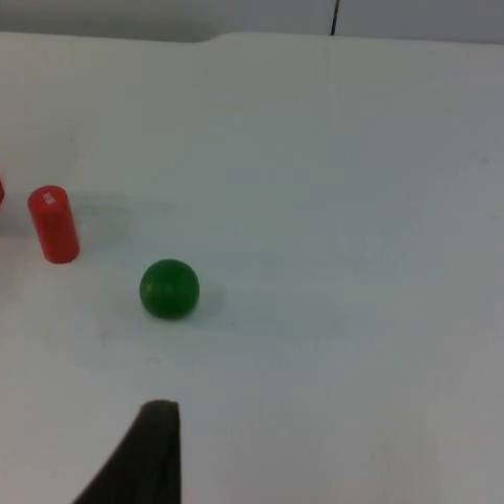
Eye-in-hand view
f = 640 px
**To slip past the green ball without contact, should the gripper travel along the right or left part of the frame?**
right

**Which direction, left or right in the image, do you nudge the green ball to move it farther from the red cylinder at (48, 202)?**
right

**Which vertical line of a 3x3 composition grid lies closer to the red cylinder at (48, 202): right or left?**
left

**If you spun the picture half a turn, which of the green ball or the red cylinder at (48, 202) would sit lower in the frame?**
the red cylinder

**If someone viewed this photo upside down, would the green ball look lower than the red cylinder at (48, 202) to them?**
no

